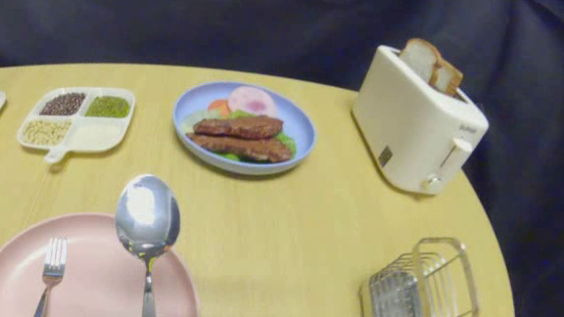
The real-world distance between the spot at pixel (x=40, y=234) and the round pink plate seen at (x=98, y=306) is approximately 10.2 cm.
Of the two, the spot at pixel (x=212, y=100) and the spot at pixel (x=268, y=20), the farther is the spot at pixel (x=268, y=20).
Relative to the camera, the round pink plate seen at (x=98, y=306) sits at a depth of 20.9 cm.
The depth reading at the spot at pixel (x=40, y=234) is 22.5 cm.
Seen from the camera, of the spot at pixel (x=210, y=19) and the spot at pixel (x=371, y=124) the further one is the spot at pixel (x=210, y=19).
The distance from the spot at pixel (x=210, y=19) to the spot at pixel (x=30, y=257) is 62.3 cm.
